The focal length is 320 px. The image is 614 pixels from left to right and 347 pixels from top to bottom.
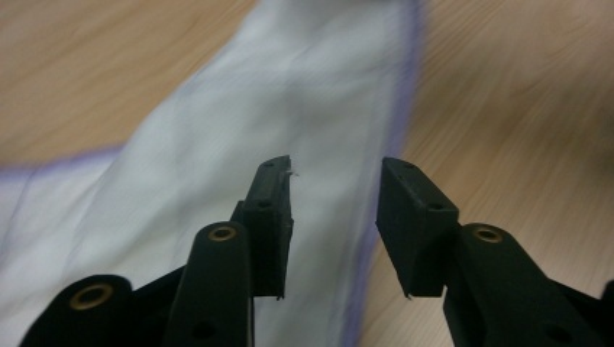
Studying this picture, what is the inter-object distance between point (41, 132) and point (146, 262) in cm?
11.9

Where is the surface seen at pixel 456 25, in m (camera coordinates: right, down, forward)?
(0.111, -0.110, 0.230)

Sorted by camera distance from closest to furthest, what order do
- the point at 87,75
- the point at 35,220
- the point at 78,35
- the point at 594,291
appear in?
the point at 594,291, the point at 35,220, the point at 87,75, the point at 78,35

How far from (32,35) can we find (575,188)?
37.9 cm

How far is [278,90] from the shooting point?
204 millimetres

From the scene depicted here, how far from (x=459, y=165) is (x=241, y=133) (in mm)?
126

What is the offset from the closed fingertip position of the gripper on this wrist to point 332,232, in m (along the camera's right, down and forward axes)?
(0.003, 0.021, 0.043)

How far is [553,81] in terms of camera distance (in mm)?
200

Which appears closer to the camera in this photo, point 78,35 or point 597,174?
point 597,174

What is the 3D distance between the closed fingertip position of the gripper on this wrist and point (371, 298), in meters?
0.059

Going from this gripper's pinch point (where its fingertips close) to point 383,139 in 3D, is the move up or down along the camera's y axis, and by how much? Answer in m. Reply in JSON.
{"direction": "up", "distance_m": 0.027}

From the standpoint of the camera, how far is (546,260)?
14.7 centimetres

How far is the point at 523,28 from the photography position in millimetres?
226

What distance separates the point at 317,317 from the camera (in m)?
0.138

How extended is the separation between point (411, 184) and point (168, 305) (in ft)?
0.214

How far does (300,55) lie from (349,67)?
3.6 cm

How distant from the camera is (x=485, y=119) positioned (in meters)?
0.188

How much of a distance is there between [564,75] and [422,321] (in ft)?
0.607

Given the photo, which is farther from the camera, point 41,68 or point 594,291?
point 41,68

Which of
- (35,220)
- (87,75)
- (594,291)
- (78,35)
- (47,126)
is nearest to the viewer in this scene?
(594,291)

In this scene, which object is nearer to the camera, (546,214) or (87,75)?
(546,214)

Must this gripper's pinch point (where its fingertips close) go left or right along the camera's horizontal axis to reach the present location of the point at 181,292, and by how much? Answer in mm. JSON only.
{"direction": "left", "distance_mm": 31}

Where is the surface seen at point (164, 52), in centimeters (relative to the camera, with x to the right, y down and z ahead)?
(-10.3, -8.8, 22.6)

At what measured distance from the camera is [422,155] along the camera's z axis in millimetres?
176

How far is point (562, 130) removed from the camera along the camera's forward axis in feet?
0.595

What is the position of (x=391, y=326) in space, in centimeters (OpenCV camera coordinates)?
(3.7, 6.6, 13.6)

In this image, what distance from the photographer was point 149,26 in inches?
9.50
